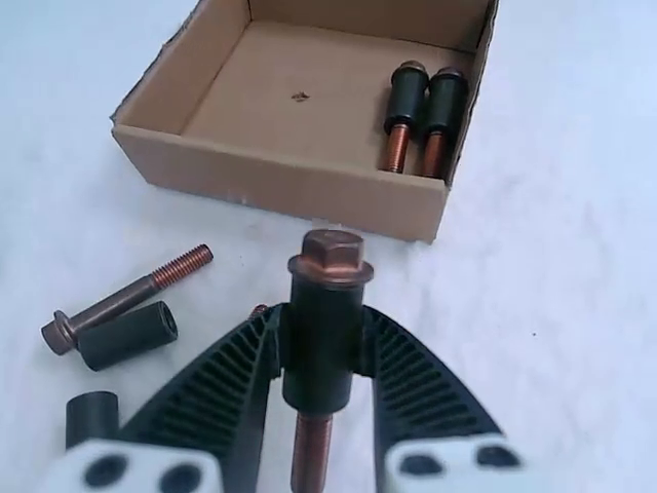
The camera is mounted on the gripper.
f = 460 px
How much farther from the viewer is the spot at (208, 249) than the copper bolt at (331, 256)?
A. 0.11 meters
B. 0.06 meters
A. 0.11 meters
How much farther from the viewer is the spot at (436, 40) than the spot at (441, 212)?
A. 0.06 meters
B. 0.04 meters
C. 0.09 meters
D. 0.13 meters
C. 0.09 meters
How much farther from the viewer is the spot at (252, 88) than the spot at (154, 173)?
A. 0.02 meters
B. 0.03 meters
C. 0.01 meters
D. 0.05 meters
D. 0.05 meters
How much farther from the viewer is the spot at (339, 35) than the spot at (583, 452)?
A. 0.08 meters
B. 0.03 meters
C. 0.04 meters
D. 0.14 meters
D. 0.14 meters
0.2 meters: is the black sleeve at (321, 343) farther than that from the camera?
A. Yes
B. No
B. No
What's the distance between the spot at (436, 40) and the copper bolt at (331, 256)?
A. 0.56 meters
B. 0.36 meters
C. 0.23 meters
C. 0.23 meters
